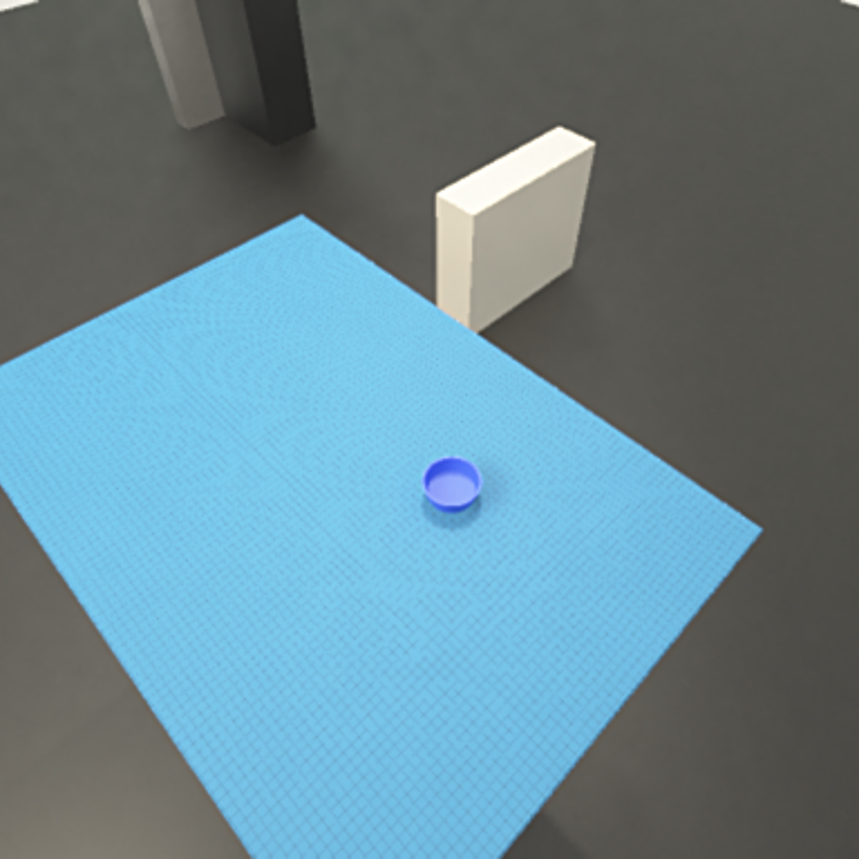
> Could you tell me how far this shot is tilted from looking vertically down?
38°.
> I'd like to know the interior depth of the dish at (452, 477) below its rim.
1.8 cm.
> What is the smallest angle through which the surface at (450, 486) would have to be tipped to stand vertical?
90°.
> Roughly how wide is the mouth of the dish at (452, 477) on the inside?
5.9 cm.
